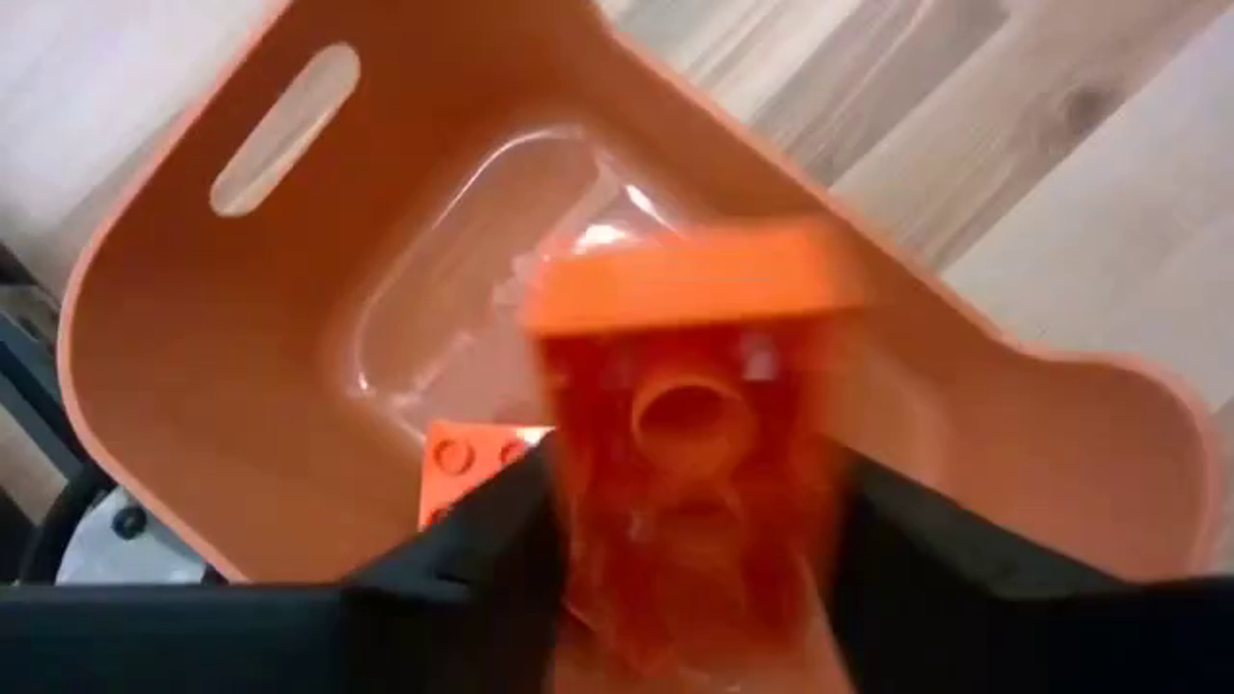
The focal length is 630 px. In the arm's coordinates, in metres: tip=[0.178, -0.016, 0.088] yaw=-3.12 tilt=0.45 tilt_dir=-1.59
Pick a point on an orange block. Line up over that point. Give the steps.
Orange block: pixel (691, 415)
Going straight down, the gripper lands at: (680, 461)
Error right in the image ≈ -0.003 m
Error up in the image ≈ 0.008 m
Image right, in the arm's axes = (cos(yaw), sin(yaw)) = (cos(-3.12), sin(-3.12)) = (-1.000, -0.022)
Image up, in the arm's axes = (-sin(yaw), cos(yaw)) = (0.022, -1.000)
Move = error right × image right + error up × image up = -0.003 × (-1.000, -0.022) + 0.008 × (0.022, -1.000) = (0.003, -0.008) m
Target = tip + move = (0.178, -0.016) + (0.003, -0.008) = (0.181, -0.024) m
Distance to move = √(0.003² + (-0.008)²) = 0.009 m
Already lined up (within 0.02 m)? 0.009 < 0.02, so yes
